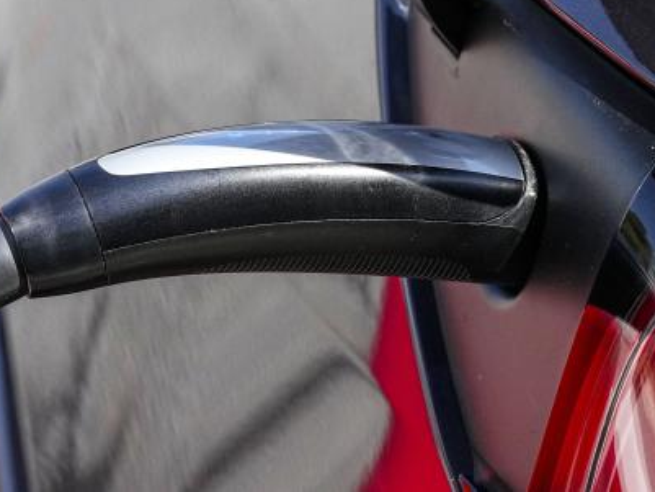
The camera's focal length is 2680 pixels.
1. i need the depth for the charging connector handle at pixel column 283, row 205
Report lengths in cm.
Approximately 85.2 centimetres.
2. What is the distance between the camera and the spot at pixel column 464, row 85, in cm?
Approximately 96.7 centimetres.
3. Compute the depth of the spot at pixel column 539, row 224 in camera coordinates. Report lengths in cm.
Approximately 90.3 centimetres.
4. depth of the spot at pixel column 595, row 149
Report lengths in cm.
Approximately 88.2 centimetres.
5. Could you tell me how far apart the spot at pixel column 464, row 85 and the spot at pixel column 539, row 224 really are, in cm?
Approximately 8.4 centimetres.
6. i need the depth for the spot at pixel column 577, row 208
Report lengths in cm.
Approximately 88.5 centimetres.
